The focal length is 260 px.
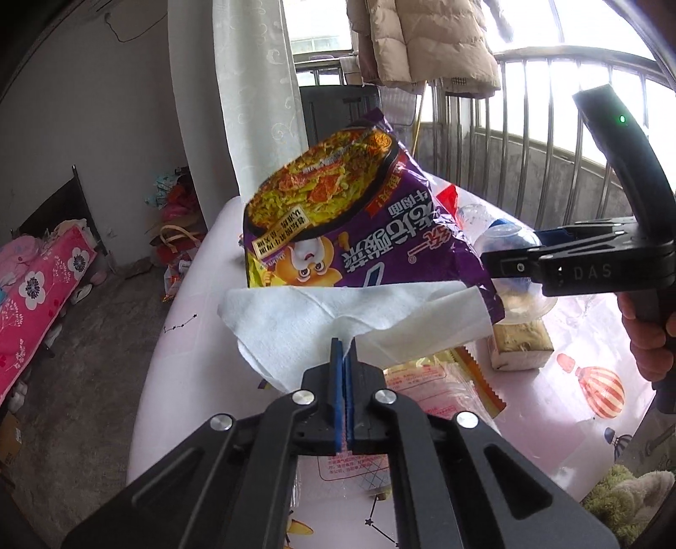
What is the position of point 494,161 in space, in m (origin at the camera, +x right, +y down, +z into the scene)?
(0.816, -0.641, 1.061)

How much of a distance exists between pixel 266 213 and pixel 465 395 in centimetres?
20.7

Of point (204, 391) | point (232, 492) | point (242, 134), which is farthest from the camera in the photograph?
point (242, 134)

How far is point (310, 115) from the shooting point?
862 millimetres

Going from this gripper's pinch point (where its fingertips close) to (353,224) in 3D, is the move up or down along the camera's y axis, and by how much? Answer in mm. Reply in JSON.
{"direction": "up", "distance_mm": 80}

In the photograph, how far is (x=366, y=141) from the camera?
197 mm

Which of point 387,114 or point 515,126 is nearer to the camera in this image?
point 515,126

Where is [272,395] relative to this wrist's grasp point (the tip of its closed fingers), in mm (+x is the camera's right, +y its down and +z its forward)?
(-49, 50, 50)

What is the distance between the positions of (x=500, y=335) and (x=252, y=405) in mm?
199

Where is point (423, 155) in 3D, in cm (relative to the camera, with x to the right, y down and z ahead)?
(57.9, -87.5, 154.8)

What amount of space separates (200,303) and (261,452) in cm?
27.4

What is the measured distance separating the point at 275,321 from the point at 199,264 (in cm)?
28.3

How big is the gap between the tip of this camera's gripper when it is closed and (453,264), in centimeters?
9.4

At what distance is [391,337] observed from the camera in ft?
0.42

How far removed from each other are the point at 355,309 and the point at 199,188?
1.03 meters

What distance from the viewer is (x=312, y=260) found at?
204 mm

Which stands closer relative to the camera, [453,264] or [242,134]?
[453,264]

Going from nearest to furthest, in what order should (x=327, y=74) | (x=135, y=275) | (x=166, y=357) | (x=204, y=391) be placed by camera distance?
1. (x=204, y=391)
2. (x=166, y=357)
3. (x=327, y=74)
4. (x=135, y=275)

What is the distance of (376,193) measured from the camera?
0.19 metres

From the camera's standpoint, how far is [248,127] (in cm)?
73.6

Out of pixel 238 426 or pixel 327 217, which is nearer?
pixel 238 426

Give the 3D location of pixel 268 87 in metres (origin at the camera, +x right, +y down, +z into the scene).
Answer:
(-0.242, -0.682, 0.688)

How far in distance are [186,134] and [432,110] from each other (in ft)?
4.82

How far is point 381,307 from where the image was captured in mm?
136

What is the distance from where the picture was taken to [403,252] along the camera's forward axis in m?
0.18

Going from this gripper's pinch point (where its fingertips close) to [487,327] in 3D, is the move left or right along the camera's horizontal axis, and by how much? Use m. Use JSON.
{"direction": "right", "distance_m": 0.079}

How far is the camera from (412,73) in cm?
65.7
